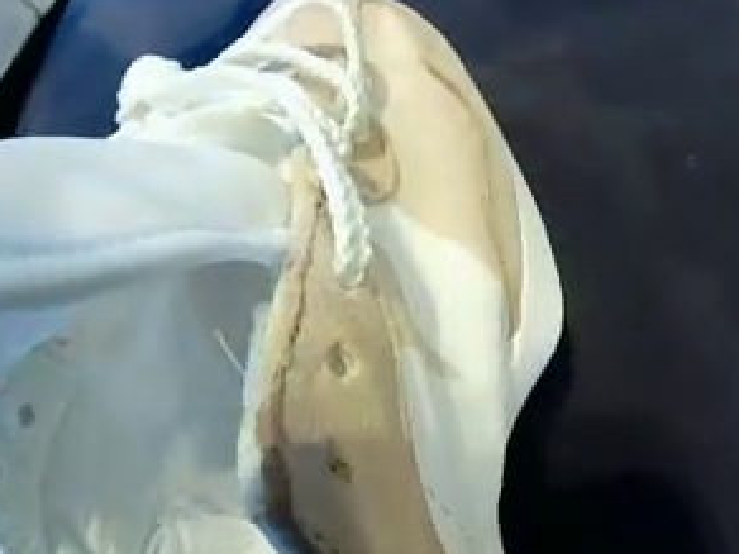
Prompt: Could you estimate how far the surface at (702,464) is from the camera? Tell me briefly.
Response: Somewhere near 15.5 cm.

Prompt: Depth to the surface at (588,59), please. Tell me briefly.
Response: 23.9 cm from the camera.

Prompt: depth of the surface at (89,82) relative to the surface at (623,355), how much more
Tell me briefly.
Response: Roughly 27.4 cm.

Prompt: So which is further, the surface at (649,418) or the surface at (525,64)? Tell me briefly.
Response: The surface at (525,64) is further away.

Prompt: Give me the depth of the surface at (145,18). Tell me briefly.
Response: About 46.0 cm from the camera.

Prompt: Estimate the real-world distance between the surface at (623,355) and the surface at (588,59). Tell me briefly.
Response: Just about 15.4 cm.

